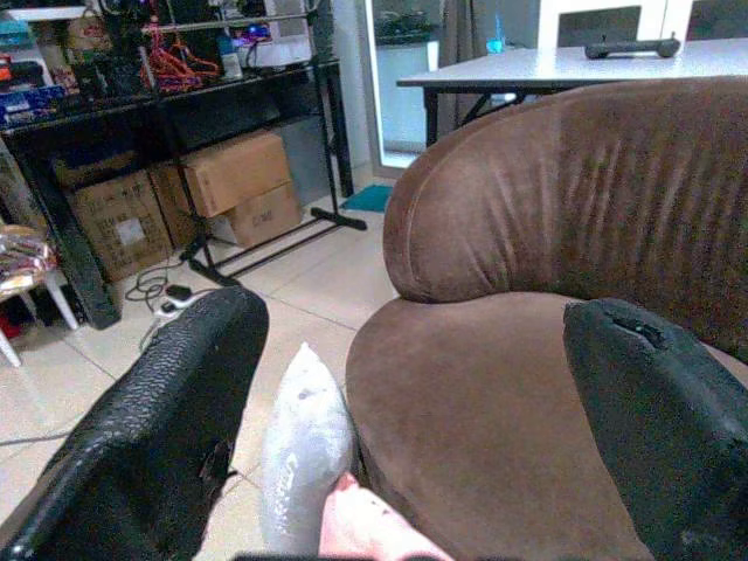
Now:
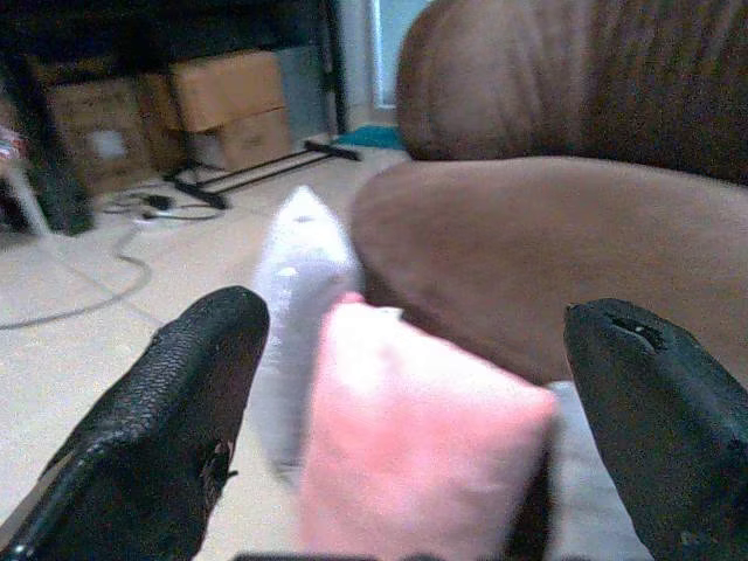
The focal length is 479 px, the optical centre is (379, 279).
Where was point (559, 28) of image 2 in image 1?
[526, 188]
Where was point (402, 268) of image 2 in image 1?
[386, 455]
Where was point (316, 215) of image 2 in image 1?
[313, 386]
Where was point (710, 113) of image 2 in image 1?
[663, 275]
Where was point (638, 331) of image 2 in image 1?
on the gripper
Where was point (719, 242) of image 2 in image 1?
hidden
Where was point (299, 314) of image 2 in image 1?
[300, 493]
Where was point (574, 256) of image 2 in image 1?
[527, 465]
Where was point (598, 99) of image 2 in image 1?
[567, 248]
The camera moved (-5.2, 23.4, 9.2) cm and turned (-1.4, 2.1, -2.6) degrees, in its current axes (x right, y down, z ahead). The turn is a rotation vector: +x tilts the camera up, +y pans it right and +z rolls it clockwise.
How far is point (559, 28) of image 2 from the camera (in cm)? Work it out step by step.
Match in image 1: (526, 188)
Lens distortion: small
Without the rotation = (526, 188) rotated by (1.4, -2.1, 2.6) degrees = (512, 183)
Shift in y = 183 - 28 = 155 px
Pixels from centre = 183 - 279 = -96 px
Depth = (focal length × move down - pixels from centre × move ahead) / shift = (479 × 23.4 - (-96) × 9.2) / 155 = (11208.6 - (-883.2)) / 155 = 12091.8 / 155 = 78.0 cm
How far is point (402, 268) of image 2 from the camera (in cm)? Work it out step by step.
Match in image 1: (386, 455)
Lens distortion: small
Without the rotation = (386, 455) rotated by (1.4, -2.1, 2.6) degrees = (361, 442)
Shift in y = 442 - 268 = 174 px
Pixels from centre = 442 - 279 = 163 px
Depth = (focal length × move down - pixels from centre × move ahead) / shift = (479 × 23.4 - 163 × 9.2) / 174 = (11208.6 - 1499.6) / 174 = 9709 / 174 = 55.8 cm
